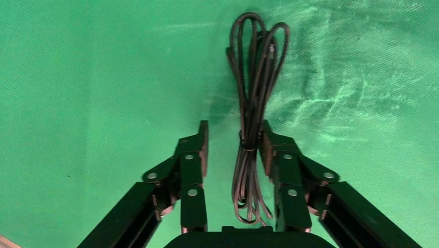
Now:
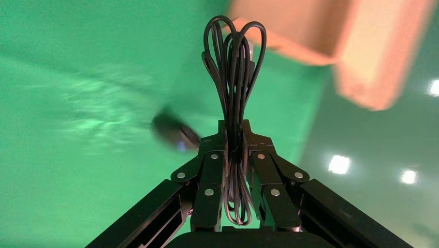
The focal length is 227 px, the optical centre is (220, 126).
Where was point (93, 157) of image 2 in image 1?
hidden
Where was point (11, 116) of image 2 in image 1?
[147, 75]
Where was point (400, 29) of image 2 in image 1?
out of view
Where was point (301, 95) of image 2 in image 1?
out of view
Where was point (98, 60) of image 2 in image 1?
out of view
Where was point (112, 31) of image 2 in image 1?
out of view
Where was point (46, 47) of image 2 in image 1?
out of view
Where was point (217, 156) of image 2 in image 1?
on the gripper
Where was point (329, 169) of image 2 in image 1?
out of view
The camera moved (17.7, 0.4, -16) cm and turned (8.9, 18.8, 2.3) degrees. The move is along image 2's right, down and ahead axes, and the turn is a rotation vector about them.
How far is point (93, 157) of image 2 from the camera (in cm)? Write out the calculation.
In image 1: hidden, so can't triangulate
Depth: about 34.1 cm
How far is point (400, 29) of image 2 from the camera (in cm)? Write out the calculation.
In image 1: out of view, so can't triangulate
Depth: about 45.2 cm
